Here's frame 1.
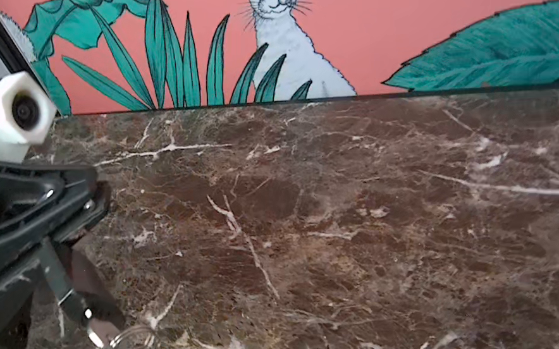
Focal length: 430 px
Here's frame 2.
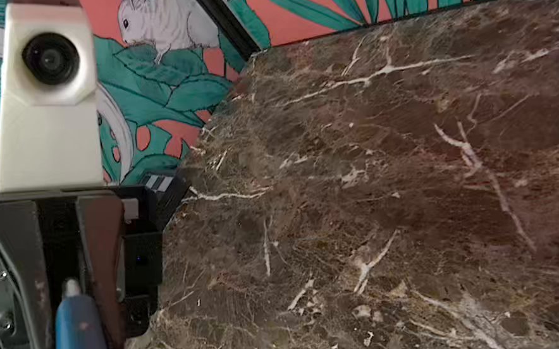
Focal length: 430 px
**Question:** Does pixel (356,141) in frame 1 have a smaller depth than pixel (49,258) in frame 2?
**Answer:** No

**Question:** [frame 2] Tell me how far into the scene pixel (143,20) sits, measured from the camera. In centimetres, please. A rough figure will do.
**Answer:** 80 cm

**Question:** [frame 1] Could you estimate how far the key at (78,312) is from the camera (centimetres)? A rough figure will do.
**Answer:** 13 cm

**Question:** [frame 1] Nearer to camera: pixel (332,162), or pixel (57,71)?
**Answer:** Pixel (332,162)

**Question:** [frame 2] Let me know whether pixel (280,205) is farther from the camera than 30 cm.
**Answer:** Yes

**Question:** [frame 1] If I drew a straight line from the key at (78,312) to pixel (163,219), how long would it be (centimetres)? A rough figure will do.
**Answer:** 39 cm

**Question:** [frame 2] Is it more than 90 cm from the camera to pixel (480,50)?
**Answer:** No

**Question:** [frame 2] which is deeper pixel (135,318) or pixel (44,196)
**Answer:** Pixel (135,318)

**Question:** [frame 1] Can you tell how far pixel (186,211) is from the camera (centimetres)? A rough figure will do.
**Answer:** 52 cm

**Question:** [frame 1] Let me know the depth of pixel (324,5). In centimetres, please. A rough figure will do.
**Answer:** 56 cm

